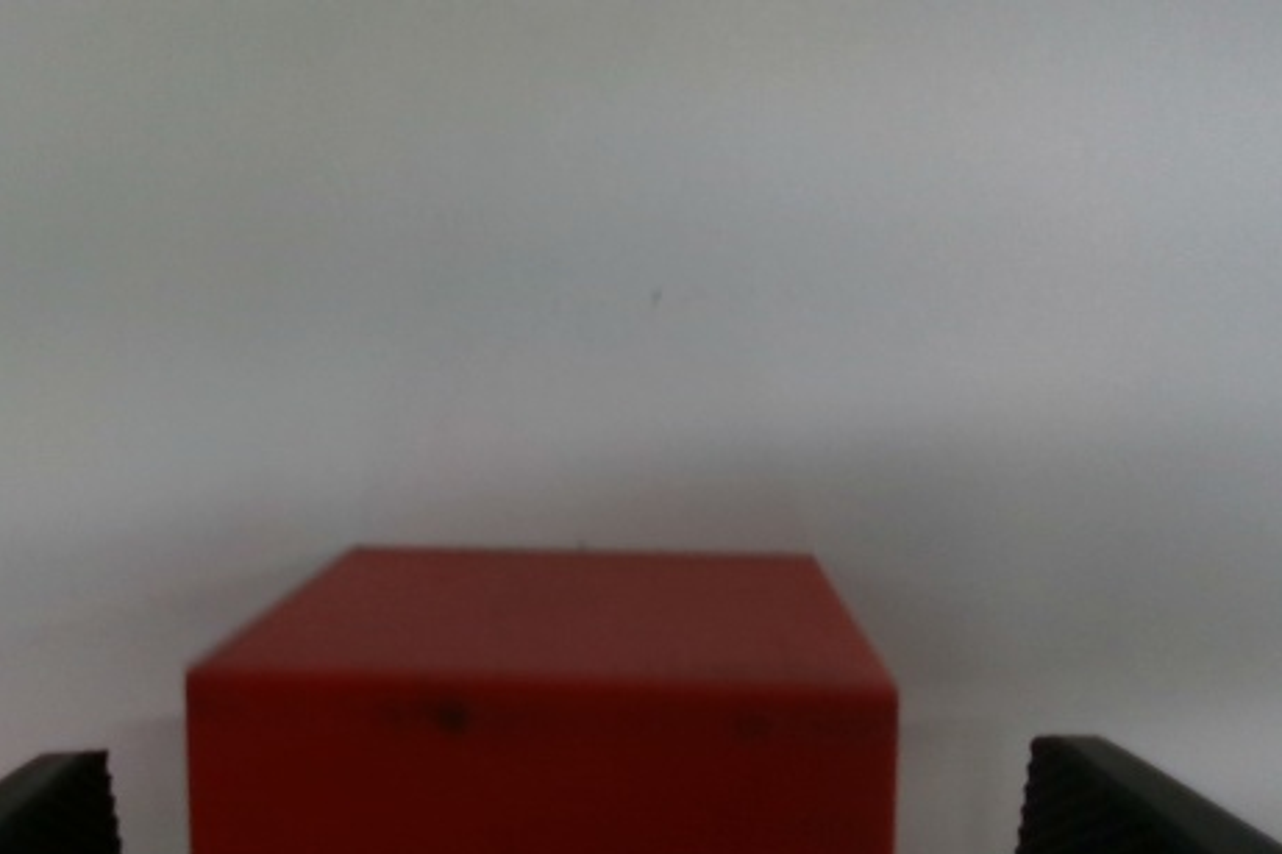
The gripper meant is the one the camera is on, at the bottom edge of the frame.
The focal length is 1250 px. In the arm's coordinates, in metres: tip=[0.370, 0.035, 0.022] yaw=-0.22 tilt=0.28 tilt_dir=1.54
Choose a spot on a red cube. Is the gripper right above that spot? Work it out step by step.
Red cube: pixel (543, 766)
Spot straight below the gripper: (587, 846)
Error right in the image ≈ -0.003 m
Error up in the image ≈ 0.014 m
Image right, in the arm's axes = (cos(yaw), sin(yaw)) = (cos(-0.22), sin(-0.22)) = (0.976, -0.218)
Image up, in the arm's axes = (-sin(yaw), cos(yaw)) = (0.218, 0.976)
Move = error right · image right + error up · image up = -0.003 · (0.976, -0.218) + 0.014 · (0.218, 0.976) = (0.000, 0.014) m
Target = tip + move = (0.370, 0.035) + (0.000, 0.014) = (0.370, 0.049) m
Length of the move = √(0.000² + 0.014²) = 0.014 m
Lined up (within 0.02 m)? 0.014 < 0.02, so yes
